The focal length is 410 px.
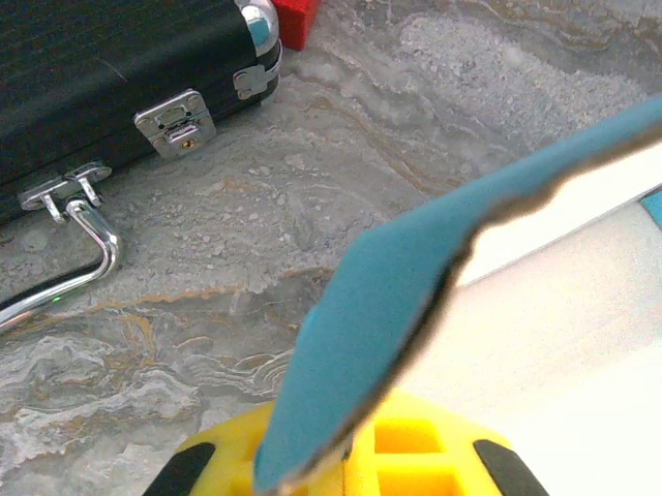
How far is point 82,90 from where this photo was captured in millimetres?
134

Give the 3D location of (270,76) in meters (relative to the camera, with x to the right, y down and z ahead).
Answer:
(-0.028, -0.073, 0.172)

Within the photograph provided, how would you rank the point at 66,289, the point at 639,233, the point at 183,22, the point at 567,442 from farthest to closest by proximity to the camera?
the point at 639,233 > the point at 567,442 > the point at 66,289 > the point at 183,22

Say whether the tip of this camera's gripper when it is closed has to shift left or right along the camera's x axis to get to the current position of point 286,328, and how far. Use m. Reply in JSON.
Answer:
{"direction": "left", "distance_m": 0.025}

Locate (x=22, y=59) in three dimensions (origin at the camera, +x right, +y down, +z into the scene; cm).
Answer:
(-10.3, -6.2, 13.1)

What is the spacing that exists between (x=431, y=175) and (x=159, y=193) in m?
0.136

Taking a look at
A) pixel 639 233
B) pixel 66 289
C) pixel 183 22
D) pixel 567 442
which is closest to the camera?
pixel 183 22

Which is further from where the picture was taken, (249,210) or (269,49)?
(249,210)

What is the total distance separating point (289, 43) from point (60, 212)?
0.438 ft

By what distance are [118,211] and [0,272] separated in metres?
0.057

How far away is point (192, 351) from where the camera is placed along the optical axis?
18.7 centimetres

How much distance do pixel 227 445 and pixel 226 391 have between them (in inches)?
5.21

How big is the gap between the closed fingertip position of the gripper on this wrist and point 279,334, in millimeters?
103

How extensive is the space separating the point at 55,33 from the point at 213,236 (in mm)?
96

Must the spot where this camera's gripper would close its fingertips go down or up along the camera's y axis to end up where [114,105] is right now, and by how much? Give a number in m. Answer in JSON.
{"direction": "up", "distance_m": 0.085}

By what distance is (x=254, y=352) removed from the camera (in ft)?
0.623

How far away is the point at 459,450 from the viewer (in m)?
0.060

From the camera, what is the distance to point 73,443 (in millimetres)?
176

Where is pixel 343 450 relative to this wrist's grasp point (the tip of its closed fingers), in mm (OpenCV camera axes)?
(0, -5, -32)

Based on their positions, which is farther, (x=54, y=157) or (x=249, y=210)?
(x=249, y=210)

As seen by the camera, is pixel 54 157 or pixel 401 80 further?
pixel 401 80

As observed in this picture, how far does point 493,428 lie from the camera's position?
19.7 centimetres

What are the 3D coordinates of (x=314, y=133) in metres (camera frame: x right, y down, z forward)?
(-0.011, -0.059, 0.207)

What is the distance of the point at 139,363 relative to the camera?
18.3 centimetres

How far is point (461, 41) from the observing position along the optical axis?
22.4cm

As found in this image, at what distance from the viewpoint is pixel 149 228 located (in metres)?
0.191

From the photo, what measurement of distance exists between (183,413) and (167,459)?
0.067ft
